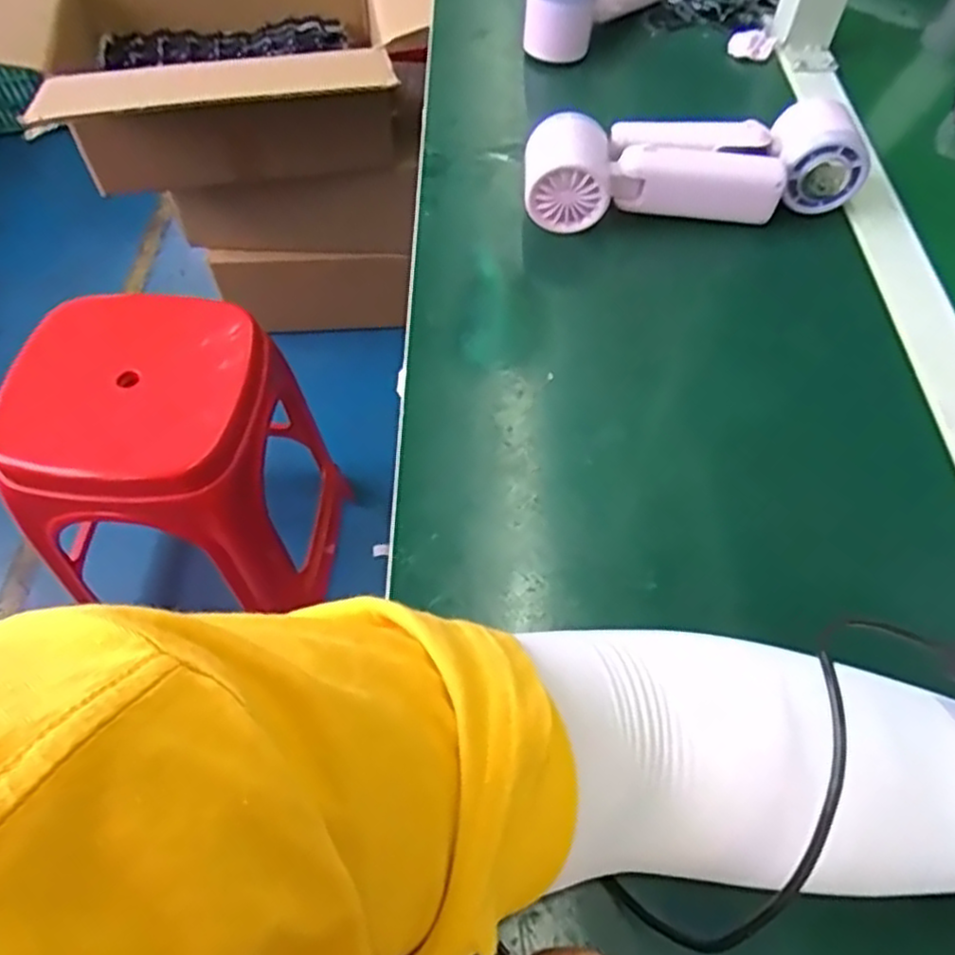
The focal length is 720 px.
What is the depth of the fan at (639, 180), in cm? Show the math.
Edges: (524, 172), (785, 172)
Actual size ≈ 17.6 cm
Size in the image = 785 - 524 = 261 px
Depth = focal length × actual size / size in the image = 720 × 17.6 / 261 = 48.6 cm
